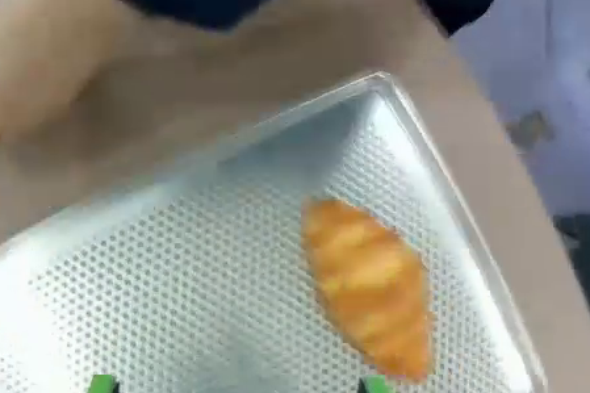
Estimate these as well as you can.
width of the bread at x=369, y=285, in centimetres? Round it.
7 centimetres
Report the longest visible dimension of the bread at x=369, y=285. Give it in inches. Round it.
5 inches
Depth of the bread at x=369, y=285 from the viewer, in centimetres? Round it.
29 centimetres
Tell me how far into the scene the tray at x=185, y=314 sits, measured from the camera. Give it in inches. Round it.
13 inches
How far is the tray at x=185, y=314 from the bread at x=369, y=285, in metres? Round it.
0.13 metres
